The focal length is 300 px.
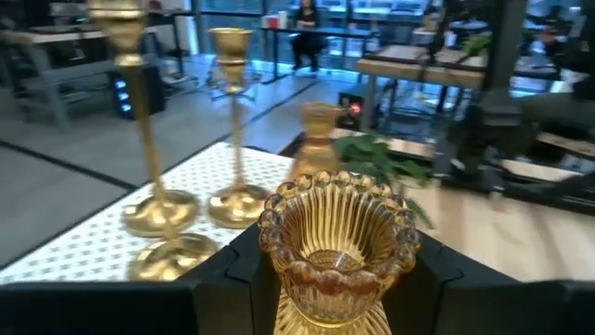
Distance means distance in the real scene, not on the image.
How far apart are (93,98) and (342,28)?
344.2 cm

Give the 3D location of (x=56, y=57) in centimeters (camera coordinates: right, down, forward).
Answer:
(-229.2, -107.1, 280.4)

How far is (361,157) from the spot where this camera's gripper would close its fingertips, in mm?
382

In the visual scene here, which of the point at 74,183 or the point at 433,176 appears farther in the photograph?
the point at 74,183

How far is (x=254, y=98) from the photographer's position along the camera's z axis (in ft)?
13.283

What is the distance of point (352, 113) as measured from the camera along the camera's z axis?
2569 millimetres

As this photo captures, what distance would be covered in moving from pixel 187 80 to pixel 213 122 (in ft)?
4.731

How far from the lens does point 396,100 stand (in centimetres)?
308.8

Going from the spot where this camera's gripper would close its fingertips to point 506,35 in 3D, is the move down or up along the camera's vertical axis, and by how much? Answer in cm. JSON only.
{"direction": "up", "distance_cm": 23.3}

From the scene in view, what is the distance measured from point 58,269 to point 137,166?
2.407 m

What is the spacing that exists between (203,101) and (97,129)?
1271mm

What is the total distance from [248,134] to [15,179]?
1.807 metres

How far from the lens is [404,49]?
2.265 m

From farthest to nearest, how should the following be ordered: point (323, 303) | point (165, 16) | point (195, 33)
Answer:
1. point (195, 33)
2. point (165, 16)
3. point (323, 303)

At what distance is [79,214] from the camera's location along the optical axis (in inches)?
72.37

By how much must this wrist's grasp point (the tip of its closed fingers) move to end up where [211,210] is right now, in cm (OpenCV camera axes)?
(-9.5, 1.9, 18.2)

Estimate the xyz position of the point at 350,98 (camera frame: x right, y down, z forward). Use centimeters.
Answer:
(42.9, -61.9, 256.3)

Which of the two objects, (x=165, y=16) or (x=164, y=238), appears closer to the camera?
(x=164, y=238)

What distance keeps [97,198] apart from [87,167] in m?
0.507

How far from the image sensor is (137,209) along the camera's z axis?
277 millimetres

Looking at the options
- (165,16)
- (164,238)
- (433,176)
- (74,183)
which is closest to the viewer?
(164,238)

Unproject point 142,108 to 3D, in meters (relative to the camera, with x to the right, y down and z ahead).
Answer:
(-0.123, -0.049, 0.235)

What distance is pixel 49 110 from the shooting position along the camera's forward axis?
317.4 cm

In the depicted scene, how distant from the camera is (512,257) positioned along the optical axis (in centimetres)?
45.1

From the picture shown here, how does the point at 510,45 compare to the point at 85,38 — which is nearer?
the point at 510,45

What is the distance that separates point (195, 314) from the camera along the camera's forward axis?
0.036 meters

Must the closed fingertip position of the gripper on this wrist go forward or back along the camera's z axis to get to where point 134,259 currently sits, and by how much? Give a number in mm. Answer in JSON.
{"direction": "forward", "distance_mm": 137}
